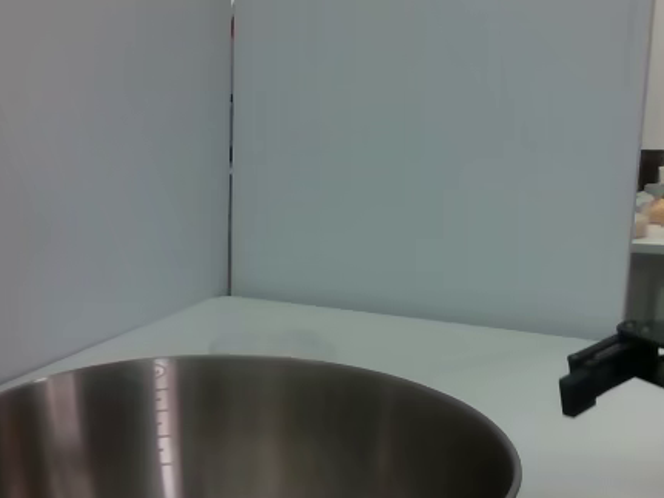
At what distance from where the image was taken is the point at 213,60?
3.174 ft

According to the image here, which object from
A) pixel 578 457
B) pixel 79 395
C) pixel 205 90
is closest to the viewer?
pixel 79 395

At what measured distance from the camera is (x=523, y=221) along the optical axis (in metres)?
0.918

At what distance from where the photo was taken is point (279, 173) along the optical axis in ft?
3.314

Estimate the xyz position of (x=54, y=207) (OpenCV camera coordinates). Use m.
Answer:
(-0.216, -0.033, 0.723)

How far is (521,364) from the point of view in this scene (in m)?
0.789

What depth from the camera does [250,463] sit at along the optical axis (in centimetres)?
46.2

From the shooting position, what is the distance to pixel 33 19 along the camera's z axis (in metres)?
0.690

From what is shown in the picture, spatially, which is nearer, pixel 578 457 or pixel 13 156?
pixel 578 457

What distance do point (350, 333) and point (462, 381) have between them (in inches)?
6.26

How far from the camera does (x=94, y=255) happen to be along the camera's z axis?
0.779 metres

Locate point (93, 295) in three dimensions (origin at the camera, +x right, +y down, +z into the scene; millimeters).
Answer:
(-201, 39, 779)

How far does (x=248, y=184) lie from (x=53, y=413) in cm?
62.9

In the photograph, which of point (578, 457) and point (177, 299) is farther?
point (177, 299)

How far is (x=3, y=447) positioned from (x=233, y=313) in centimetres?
54.5

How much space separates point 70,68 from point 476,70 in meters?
0.392

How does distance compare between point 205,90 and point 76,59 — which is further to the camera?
point 205,90

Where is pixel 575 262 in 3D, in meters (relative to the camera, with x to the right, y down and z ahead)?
(0.229, 0.013, 0.903)

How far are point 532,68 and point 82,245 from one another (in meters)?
0.447

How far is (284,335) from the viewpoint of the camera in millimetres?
852

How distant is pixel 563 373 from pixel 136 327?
374 mm

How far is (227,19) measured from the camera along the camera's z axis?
0.989 metres

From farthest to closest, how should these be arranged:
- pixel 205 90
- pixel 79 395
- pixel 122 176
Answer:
pixel 205 90, pixel 122 176, pixel 79 395
